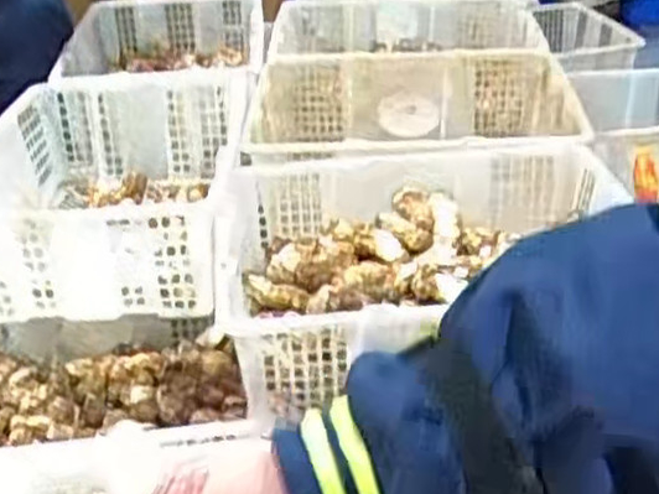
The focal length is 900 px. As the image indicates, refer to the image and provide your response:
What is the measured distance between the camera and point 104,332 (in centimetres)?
122.3

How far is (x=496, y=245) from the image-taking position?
1076 mm

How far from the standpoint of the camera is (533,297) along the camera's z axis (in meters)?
0.35

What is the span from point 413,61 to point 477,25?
0.31 metres

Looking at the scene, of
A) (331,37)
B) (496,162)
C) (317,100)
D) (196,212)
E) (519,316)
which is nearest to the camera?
(519,316)

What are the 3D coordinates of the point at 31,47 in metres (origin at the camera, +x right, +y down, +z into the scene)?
(-0.464, -0.311, 1.396)

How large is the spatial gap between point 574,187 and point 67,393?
67.9 cm

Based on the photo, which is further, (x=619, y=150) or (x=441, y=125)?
(x=441, y=125)

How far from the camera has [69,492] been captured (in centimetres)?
93.9

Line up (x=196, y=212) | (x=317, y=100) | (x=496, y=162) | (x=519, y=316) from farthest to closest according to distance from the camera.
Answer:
1. (x=317, y=100)
2. (x=496, y=162)
3. (x=196, y=212)
4. (x=519, y=316)

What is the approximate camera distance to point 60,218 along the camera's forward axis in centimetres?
101.1

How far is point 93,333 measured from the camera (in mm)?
1223

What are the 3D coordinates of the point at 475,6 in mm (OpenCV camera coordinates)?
(261, -430, 1607)

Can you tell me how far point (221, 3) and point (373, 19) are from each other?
0.891 feet

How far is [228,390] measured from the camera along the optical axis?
118.7 centimetres

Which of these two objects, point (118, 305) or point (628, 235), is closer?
point (628, 235)

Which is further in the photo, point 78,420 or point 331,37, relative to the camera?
point 331,37

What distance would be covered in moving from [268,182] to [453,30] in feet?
2.05

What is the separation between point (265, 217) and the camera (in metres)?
1.14

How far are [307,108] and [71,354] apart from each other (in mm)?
507

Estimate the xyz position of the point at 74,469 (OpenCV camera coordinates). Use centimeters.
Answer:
(-26.5, 23.1, 94.6)

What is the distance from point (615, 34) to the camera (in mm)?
1961

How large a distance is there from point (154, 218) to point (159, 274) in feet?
0.26
